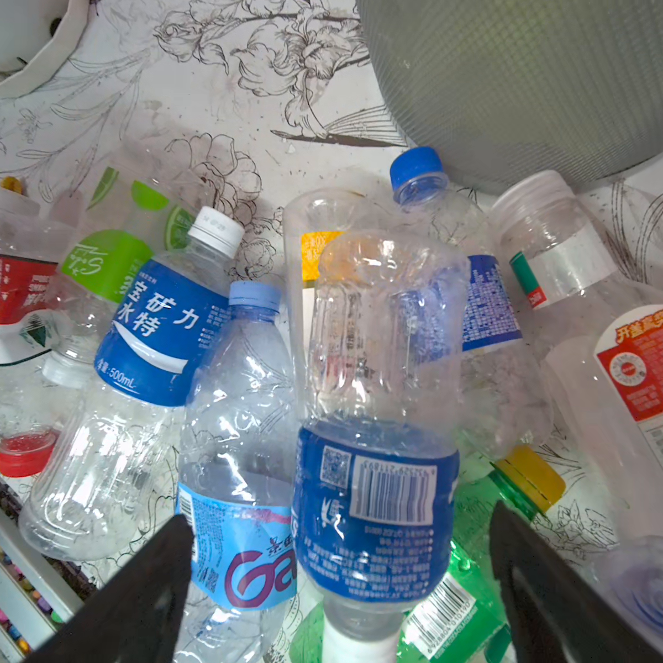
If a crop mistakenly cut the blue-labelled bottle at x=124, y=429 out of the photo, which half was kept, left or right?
right
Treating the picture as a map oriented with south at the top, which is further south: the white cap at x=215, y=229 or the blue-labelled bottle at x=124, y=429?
the white cap
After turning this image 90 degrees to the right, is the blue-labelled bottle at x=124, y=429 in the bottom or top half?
top
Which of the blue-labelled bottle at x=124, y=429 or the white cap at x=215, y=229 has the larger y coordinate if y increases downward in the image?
the blue-labelled bottle
